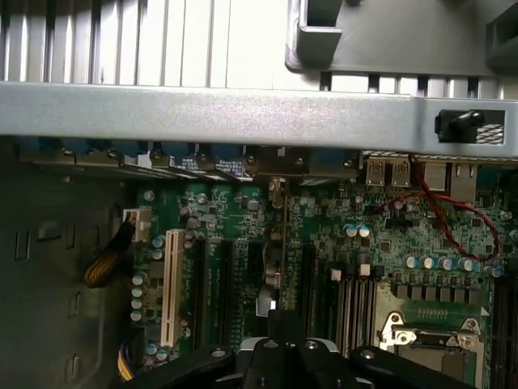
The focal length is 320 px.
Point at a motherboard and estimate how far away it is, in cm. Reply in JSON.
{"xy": [369, 275], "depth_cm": 23.0}
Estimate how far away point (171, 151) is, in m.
0.127
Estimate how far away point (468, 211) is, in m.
0.237
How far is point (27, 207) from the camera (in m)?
0.150
